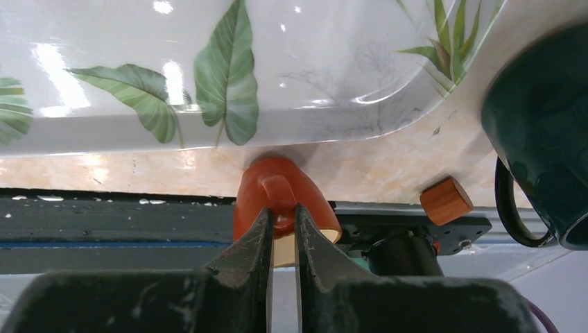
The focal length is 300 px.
<question>Tell me by how much the spot at pixel x=369, y=35 is farther from the camera than the spot at pixel x=149, y=304. Measure in cm. Don't use digits.</question>
<answer>ten centimetres</answer>
<question>I'm wondering how far the dark green mug at x=548, y=125 is from the wooden block at x=445, y=200. Measure in cm. Don't use digits.</question>
<answer>ten centimetres</answer>
<question>does the spot at pixel x=80, y=77 exceed 22 centimetres in distance from the camera
Answer yes or no.</question>
<answer>no</answer>
